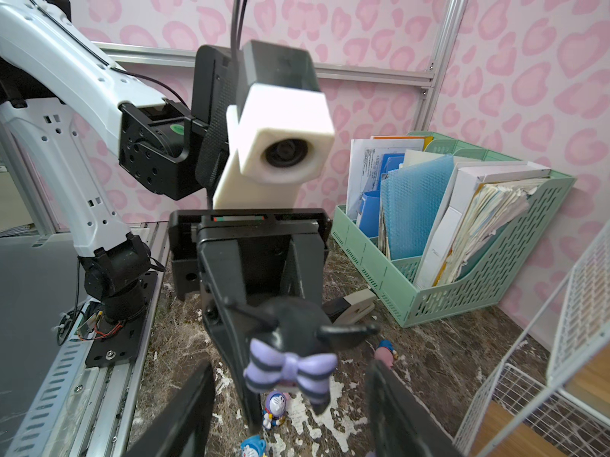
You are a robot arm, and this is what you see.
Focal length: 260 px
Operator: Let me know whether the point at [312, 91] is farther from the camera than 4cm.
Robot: Yes
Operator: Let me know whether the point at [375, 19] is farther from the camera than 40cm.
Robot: Yes
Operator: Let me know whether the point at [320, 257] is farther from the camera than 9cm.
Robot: Yes
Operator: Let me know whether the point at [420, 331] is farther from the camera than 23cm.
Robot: Yes
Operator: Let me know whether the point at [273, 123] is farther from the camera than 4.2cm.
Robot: Yes
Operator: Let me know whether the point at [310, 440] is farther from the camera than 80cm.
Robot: No
